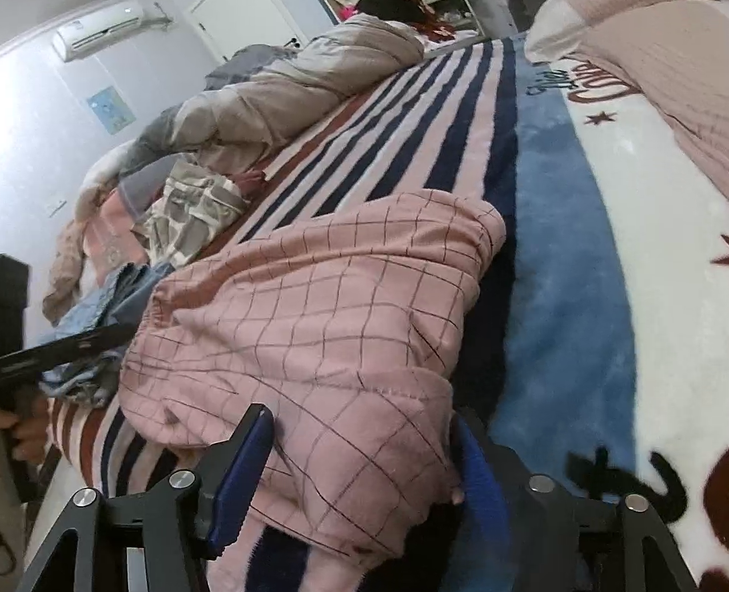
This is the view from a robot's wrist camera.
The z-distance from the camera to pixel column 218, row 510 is 6.3 cm.
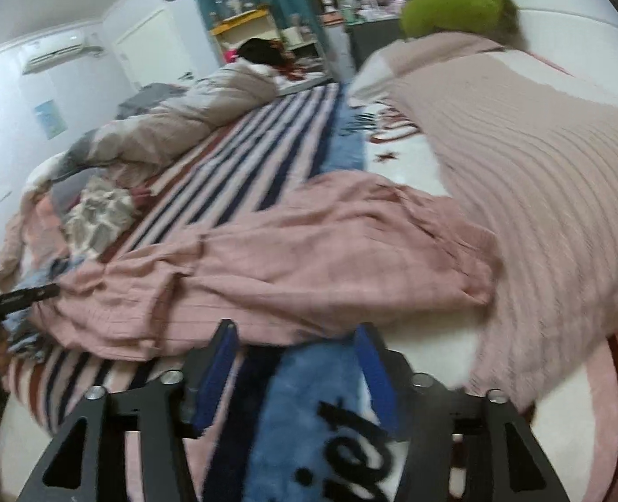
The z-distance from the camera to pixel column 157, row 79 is 249.1 cm.
